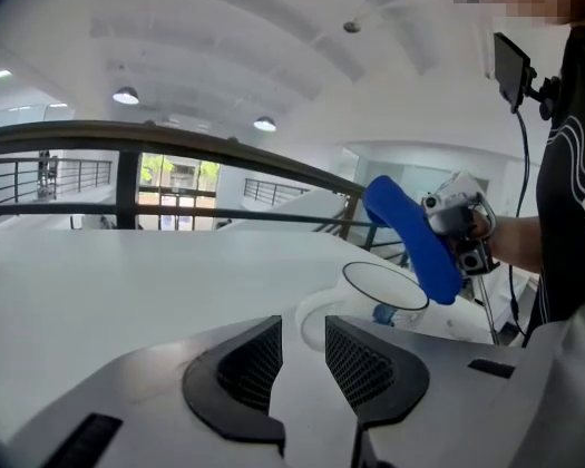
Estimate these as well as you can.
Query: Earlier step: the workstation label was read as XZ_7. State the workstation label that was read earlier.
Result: The workstation label was XZ_7.
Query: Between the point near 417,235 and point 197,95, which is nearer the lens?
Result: When point 197,95 and the point near 417,235 are compared by distance to the camera, the closer is the point near 417,235.
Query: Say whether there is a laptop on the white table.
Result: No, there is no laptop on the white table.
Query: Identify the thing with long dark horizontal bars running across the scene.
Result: It is a railing.
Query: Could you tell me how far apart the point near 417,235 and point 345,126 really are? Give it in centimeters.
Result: The point near 417,235 and point 345,126 are 415 centimeters apart.
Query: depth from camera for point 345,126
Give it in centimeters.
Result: The range from the camera to point 345,126 is 332 centimeters.
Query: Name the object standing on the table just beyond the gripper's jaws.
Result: It is a white mug with a dark rim.
